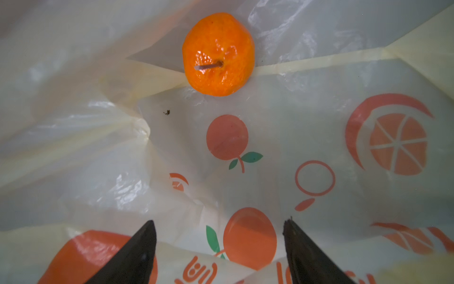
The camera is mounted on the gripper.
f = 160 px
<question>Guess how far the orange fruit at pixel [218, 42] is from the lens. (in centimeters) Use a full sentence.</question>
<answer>Relative to the camera, the orange fruit at pixel [218, 42] sits at a depth of 12.8cm.</answer>
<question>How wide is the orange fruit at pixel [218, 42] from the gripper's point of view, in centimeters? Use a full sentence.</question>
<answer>The real width of the orange fruit at pixel [218, 42] is roughly 6.2cm.</answer>
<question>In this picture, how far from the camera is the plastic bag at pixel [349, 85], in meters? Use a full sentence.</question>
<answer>The distance from the camera to the plastic bag at pixel [349, 85] is 0.136m.</answer>
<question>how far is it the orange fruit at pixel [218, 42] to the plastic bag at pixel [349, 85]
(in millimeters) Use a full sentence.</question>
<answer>The plastic bag at pixel [349, 85] lies at a distance from the orange fruit at pixel [218, 42] of about 116mm.</answer>
